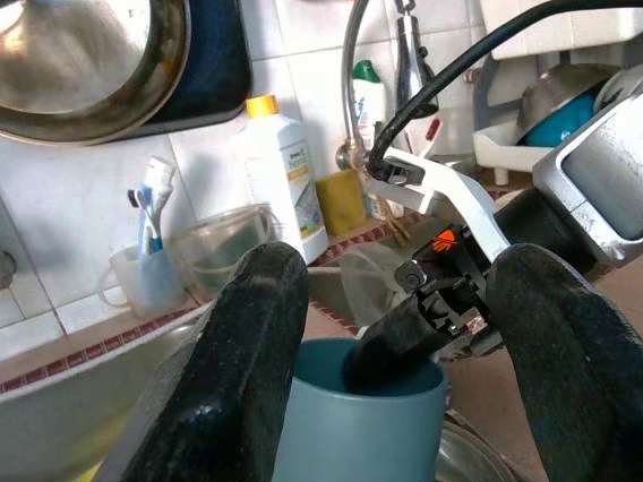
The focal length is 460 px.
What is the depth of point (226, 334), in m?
0.066
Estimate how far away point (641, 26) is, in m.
0.546
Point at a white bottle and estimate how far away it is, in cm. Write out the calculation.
Position in the image: (277, 164)
Edge pixels: (248, 187), (311, 173)
Apparent size = √((311 − 248)² + (187 − 173)²) = 65 px
True size ≈ 8.5 cm
Distance from the camera = focal length × true size / apparent size = 460 × 8.5 / 65 = 60.2 cm
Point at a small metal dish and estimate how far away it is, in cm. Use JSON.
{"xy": [94, 36], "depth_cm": 45.0}
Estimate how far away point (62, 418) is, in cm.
48.6
